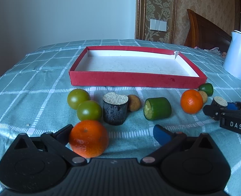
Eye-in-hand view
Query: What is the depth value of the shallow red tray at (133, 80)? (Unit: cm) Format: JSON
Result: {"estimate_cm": 22.9}
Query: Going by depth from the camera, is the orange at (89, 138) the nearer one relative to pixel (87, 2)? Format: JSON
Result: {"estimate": true}
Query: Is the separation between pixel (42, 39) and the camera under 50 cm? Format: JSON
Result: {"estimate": false}
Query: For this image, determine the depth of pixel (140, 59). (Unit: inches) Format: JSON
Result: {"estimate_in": 14.1}
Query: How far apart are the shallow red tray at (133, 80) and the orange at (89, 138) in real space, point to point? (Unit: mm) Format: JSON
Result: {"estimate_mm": 149}
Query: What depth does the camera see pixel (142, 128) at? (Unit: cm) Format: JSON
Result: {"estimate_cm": 16.2}
